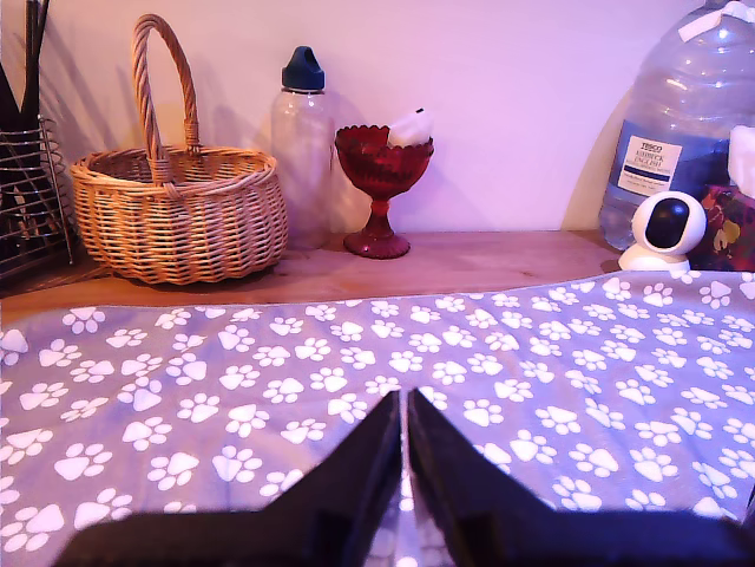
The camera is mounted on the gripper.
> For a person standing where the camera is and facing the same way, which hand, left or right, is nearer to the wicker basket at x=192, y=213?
left
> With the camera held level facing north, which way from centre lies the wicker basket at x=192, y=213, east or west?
west
